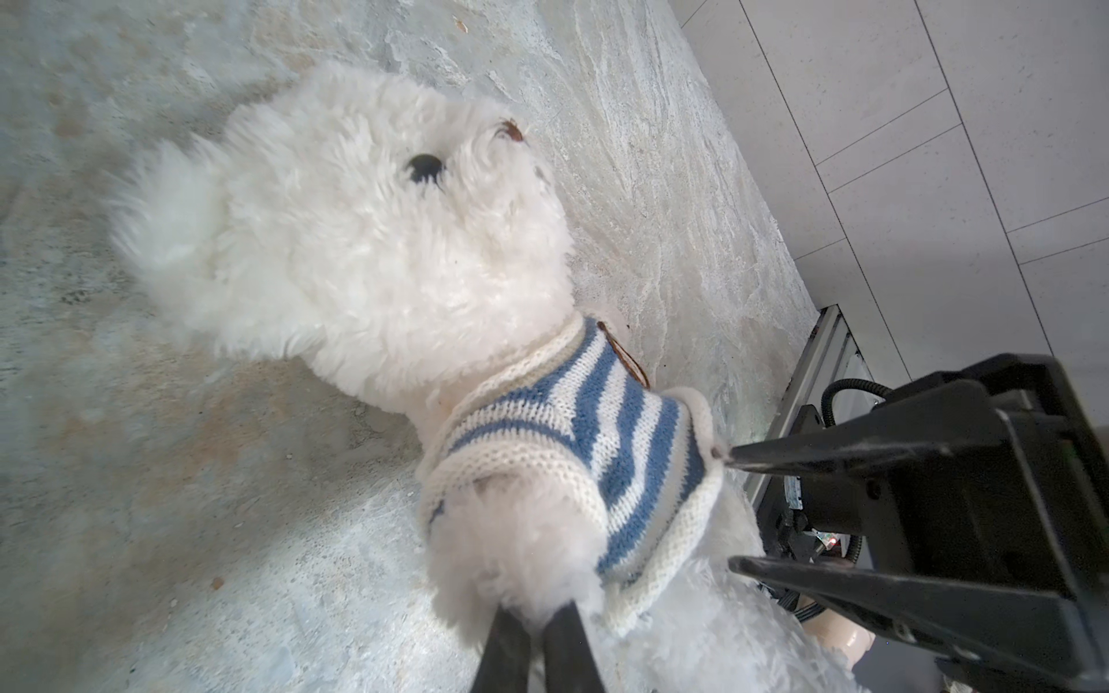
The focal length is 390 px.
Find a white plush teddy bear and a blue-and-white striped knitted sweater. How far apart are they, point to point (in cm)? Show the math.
White plush teddy bear: at (356, 239), depth ≈ 10.8 cm
Blue-and-white striped knitted sweater: at (579, 408), depth ≈ 12.3 cm
Gap in the image plane ≈ 7.9 cm
Depth gap = 12.3 - 10.8 = 1.5 cm
Straight-line distance = √(gap in the image plane² + depth gap²) = √(7.9² + 1.5²) = 8.0 cm
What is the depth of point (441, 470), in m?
0.100
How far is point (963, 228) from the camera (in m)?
0.449
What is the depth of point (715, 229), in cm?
41.1
